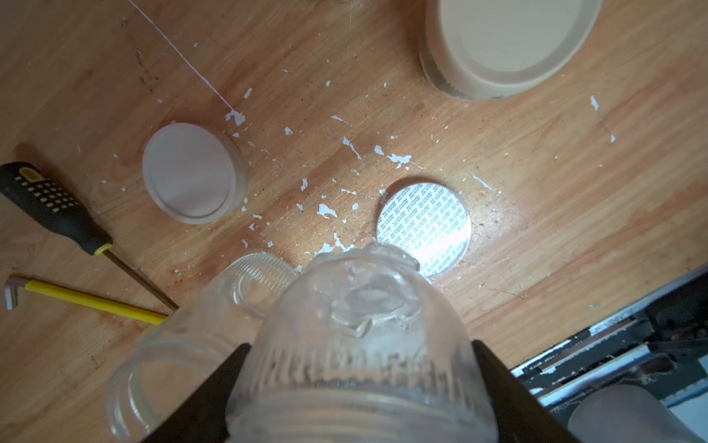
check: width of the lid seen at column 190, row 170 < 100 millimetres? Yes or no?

Yes

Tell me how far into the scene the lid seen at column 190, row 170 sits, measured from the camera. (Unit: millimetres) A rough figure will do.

208 millimetres

